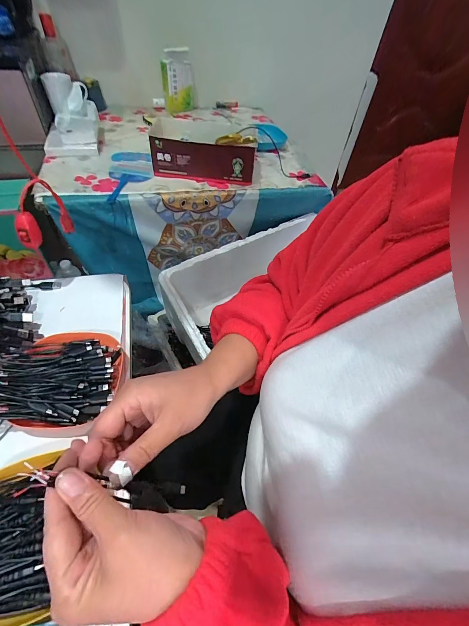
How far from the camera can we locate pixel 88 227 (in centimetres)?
70.6

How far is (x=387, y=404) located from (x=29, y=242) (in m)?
0.503

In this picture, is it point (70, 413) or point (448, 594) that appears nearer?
point (448, 594)

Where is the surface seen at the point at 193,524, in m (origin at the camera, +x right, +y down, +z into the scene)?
(-0.030, 0.157, 0.221)

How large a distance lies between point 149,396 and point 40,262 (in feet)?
2.599

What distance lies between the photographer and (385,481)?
18.4 cm

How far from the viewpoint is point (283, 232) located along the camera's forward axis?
2.794ft

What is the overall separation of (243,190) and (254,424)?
0.603 metres

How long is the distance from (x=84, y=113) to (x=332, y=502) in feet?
3.087

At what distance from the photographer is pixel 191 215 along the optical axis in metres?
0.775

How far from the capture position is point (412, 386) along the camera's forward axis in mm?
189

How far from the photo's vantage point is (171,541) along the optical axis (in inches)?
7.46

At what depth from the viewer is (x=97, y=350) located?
0.422 meters

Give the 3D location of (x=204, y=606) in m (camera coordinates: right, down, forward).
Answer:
(-0.017, 0.165, 0.168)

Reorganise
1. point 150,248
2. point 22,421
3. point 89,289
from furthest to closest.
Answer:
point 150,248 > point 89,289 > point 22,421

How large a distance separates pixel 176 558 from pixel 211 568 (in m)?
0.022

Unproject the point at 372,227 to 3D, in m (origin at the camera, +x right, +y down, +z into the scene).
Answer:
(0.112, -0.069, 0.242)

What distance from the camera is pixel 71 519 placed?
191mm

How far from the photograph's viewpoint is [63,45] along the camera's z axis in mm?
763

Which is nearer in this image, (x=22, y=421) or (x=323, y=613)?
(x=323, y=613)

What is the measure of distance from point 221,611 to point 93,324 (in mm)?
417

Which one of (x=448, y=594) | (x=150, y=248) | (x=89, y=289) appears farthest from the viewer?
(x=150, y=248)
